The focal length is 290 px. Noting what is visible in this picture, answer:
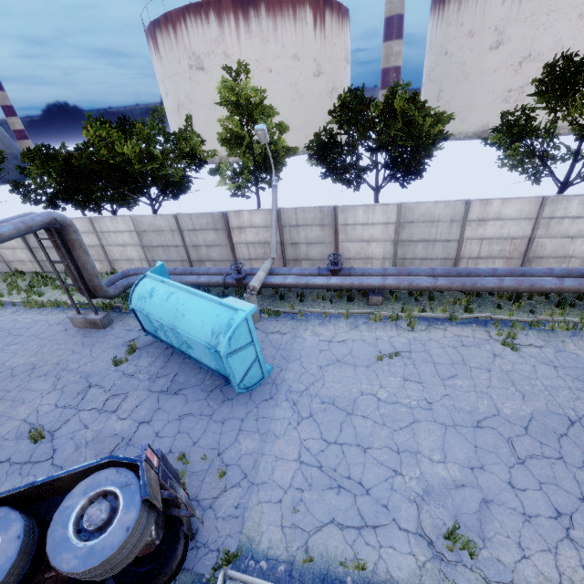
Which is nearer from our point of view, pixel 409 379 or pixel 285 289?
pixel 409 379

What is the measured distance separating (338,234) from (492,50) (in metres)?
75.1

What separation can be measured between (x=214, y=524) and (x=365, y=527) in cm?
323

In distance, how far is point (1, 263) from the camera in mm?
20828

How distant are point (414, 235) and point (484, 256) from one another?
3459mm

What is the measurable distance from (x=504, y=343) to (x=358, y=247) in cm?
747

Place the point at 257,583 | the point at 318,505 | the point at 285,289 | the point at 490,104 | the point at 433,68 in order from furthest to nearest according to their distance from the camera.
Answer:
the point at 433,68
the point at 490,104
the point at 285,289
the point at 318,505
the point at 257,583

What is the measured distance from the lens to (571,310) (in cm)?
1148

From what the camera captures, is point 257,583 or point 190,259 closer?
point 257,583

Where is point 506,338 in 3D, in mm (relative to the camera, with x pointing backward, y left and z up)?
(-9945, -7319, -1569)

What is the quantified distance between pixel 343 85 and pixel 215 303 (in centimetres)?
8988

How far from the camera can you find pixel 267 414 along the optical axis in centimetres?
868

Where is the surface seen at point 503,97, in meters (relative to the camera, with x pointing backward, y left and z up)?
(-61.06, -44.17, 40.74)

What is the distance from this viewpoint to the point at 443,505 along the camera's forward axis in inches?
247

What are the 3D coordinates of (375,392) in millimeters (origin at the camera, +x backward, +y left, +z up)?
(-8984, -2569, -3102)

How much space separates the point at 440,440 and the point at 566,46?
8100 cm

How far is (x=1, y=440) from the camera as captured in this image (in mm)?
8797

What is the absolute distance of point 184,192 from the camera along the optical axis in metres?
19.2

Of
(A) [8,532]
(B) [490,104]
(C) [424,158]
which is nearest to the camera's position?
(A) [8,532]

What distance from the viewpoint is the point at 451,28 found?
215 feet

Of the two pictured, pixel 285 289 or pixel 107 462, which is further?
pixel 285 289

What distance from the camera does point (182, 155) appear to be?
60.5 ft

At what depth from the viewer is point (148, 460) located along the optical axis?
16.2 feet
